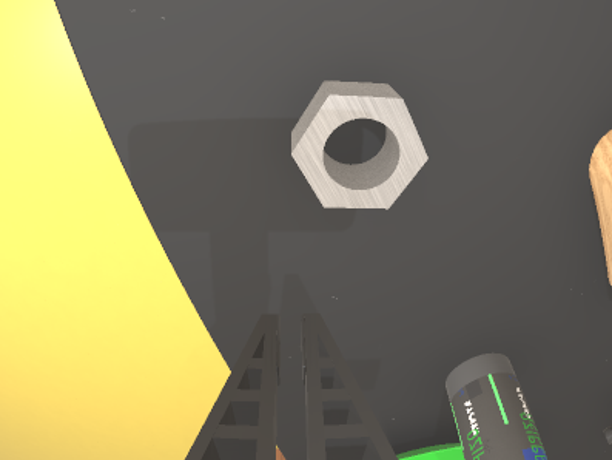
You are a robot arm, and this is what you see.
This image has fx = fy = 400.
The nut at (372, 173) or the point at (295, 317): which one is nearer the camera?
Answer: the nut at (372, 173)
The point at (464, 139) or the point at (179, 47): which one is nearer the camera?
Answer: the point at (179, 47)
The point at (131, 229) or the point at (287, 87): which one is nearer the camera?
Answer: the point at (287, 87)
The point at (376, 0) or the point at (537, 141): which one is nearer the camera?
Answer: the point at (376, 0)
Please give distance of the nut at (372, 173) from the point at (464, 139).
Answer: about 4.1 centimeters
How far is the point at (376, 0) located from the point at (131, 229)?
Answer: about 93.4 centimeters
